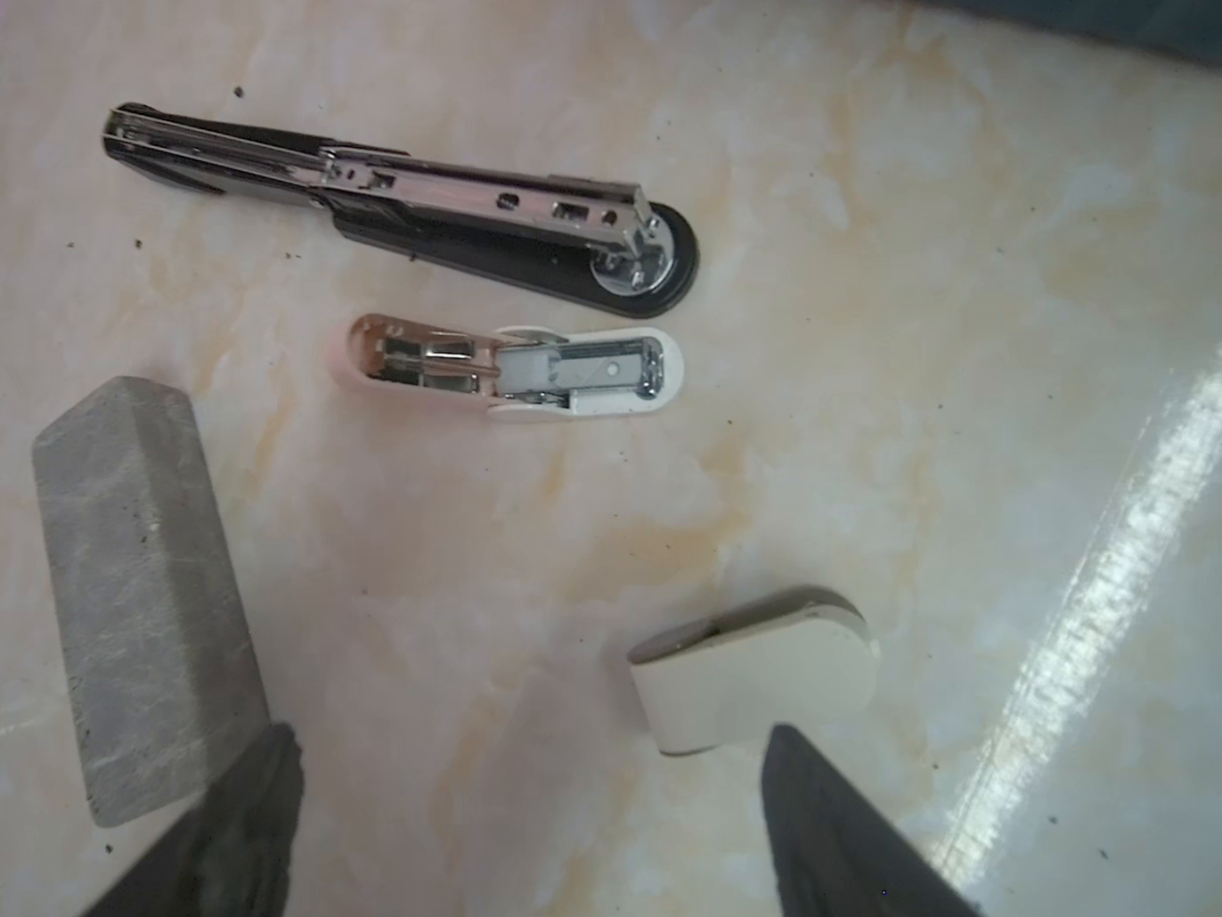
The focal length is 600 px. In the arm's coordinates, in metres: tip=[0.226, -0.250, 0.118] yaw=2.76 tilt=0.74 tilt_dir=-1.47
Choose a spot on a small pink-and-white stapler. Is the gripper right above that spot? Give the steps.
Small pink-and-white stapler: pixel (506, 365)
Where the gripper would land: (647, 643)
Offset right in the image ≈ -0.040 m
Offset up in the image ≈ 0.084 m
Image right, in the arm's axes = (cos(yaw), sin(yaw)) = (cos(2.76), sin(2.76)) = (-0.928, 0.372)
Image up, in the arm's axes = (-sin(yaw), cos(yaw)) = (-0.372, -0.928)
Move = offset right × image right + offset up × image up = -0.040 × (-0.928, 0.372) + 0.084 × (-0.372, -0.928) = (0.006, -0.093) m
New position = tip + move = (0.226, -0.250) + (0.006, -0.093) = (0.232, -0.343) m
Distance to move = √(0.006² + (-0.093)²) = 0.093 m
Lined up (within 0.02 m)? 0.093 ≥ 0.02, so no
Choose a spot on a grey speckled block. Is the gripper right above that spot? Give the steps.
Grey speckled block: pixel (136, 577)
Where the gripper would land: (647, 643)
Offset right in the image ≈ -0.195 m
Offset up in the image ≈ 0.017 m
Image right, in the arm's axes = (cos(yaw), sin(yaw)) = (cos(2.76), sin(2.76)) = (-0.928, 0.372)
Image up, in the arm's axes = (-sin(yaw), cos(yaw)) = (-0.372, -0.928)
Move = offset right × image right + offset up × image up = -0.195 × (-0.928, 0.372) + 0.017 × (-0.372, -0.928) = (0.175, -0.088) m
New position = tip + move = (0.226, -0.250) + (0.175, -0.088) = (0.401, -0.338) m
Distance to move = √(0.175² + (-0.088)²) = 0.196 m
Lined up (within 0.02 m)? 0.196 ≥ 0.02, so no
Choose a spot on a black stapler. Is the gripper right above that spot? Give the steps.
Black stapler: pixel (397, 207)
Where the gripper would land: (647, 643)
Offset right in the image ≈ -0.083 m
Offset up in the image ≈ 0.145 m
Image right, in the arm's axes = (cos(yaw), sin(yaw)) = (cos(2.76), sin(2.76)) = (-0.928, 0.372)
Image up, in the arm's axes = (-sin(yaw), cos(yaw)) = (-0.372, -0.928)
Move = offset right × image right + offset up × image up = -0.083 × (-0.928, 0.372) + 0.145 × (-0.372, -0.928) = (0.023, -0.165) m
New position = tip + move = (0.226, -0.250) + (0.023, -0.165) = (0.249, -0.415) m
Distance to move = √(0.023² + (-0.165)²) = 0.167 m
Lined up (within 0.02 m)? 0.167 ≥ 0.02, so no
